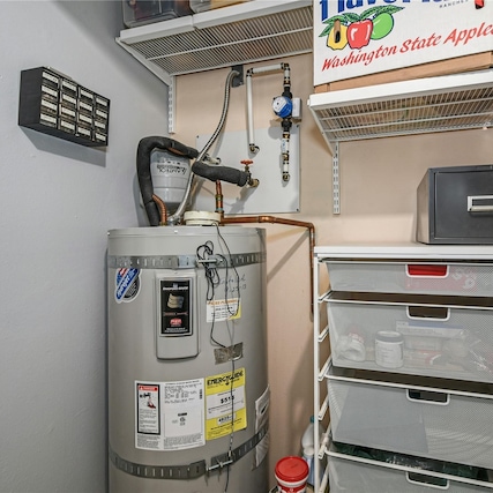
Report the depth value at the black storage box seen at <482, 204>. (Unit: meters) Format: JSON
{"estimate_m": 1.02}
Report the depth value at the black insulated pipe seen at <147, 170>. (Unit: meters) Format: JSON
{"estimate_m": 1.30}
Report the depth value at the copper pipe seen at <290, 224>. (Unit: meters) Format: JSON
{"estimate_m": 1.32}
Report the depth value at the white pipe seen at <249, 111>. (Unit: meters) Format: JSON
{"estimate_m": 1.49}
Report the depth value at the point at <341, 348>. (Unit: meters) Format: JSON
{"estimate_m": 1.04}
Report the depth value at the point at <177, 394>. (Unit: meters) Format: JSON
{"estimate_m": 1.04}
How far from the camera would you say the point at <401, 28> is? (Unit: meters) Format: JSON
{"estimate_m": 0.97}
how far between the white pipe seen at <249, 111> and the black storage box seen at <482, 204>
(Unit: meters) Format: JSON
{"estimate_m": 0.94}
